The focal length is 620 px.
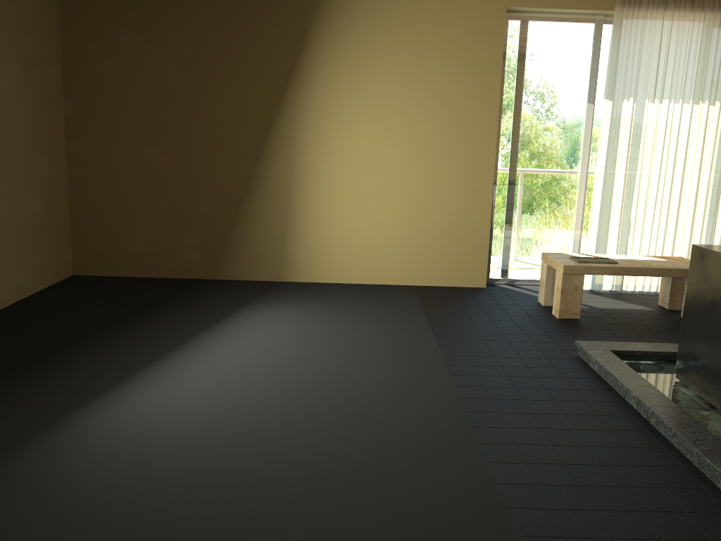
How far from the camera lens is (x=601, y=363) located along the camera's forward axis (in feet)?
11.1

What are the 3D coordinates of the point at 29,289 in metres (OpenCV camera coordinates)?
(-2.47, 0.22, 4.66)

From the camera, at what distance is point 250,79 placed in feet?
16.7

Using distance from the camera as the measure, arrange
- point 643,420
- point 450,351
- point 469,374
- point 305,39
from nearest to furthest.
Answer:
point 643,420 < point 469,374 < point 450,351 < point 305,39

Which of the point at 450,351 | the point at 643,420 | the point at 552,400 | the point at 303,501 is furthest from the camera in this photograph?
the point at 450,351

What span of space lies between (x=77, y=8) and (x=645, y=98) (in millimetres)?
4641

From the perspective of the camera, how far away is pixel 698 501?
2.21m

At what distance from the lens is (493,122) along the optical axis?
5.18m

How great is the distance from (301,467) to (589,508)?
103 cm

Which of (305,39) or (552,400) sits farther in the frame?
(305,39)

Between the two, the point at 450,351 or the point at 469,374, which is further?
the point at 450,351

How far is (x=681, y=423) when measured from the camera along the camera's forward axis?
266 centimetres

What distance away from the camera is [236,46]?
5.04 meters

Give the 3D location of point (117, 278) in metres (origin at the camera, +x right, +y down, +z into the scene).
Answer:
(-2.06, 0.15, 5.31)

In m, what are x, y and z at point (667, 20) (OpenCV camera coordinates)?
(2.47, -1.93, 5.01)

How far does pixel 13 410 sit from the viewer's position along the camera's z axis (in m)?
2.75

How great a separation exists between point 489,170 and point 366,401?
2892 millimetres

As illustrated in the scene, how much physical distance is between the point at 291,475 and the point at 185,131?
3.62 metres

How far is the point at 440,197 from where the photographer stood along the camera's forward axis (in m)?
5.29

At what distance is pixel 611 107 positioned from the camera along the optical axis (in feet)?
16.8

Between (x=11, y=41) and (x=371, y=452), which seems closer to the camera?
(x=371, y=452)

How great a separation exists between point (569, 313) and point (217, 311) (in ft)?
8.27

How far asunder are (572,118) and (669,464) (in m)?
3.57
